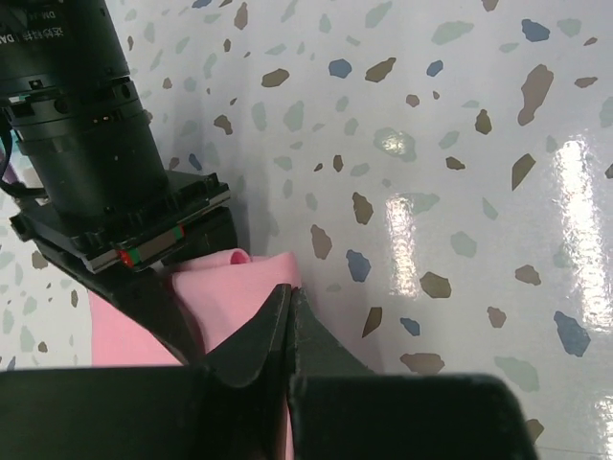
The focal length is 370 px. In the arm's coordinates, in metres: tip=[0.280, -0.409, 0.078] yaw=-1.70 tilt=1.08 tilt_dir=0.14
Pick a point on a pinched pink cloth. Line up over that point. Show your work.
Pinched pink cloth: at (224, 287)
Spot straight below the gripper: (348, 295)
Offset right in the image: about -0.047 m
Offset up in the image: about 0.004 m
Image right, in the arm's axes = (cos(yaw), sin(yaw)) = (cos(-1.70), sin(-1.70)) = (-0.129, -0.992)
Image up, in the arm's axes = (-sin(yaw), cos(yaw)) = (0.992, -0.129)
Move = offset right * image right + offset up * image up = -0.047 * (-0.129, -0.992) + 0.004 * (0.992, -0.129) = (0.010, 0.046) m
Target = tip + move = (0.280, -0.409) + (0.010, 0.046) = (0.290, -0.363) m
Length of the move = sqrt(0.010^2 + 0.046^2) = 0.047 m
Lined up before the move (within 0.02 m)? 0.047 >= 0.02, so no
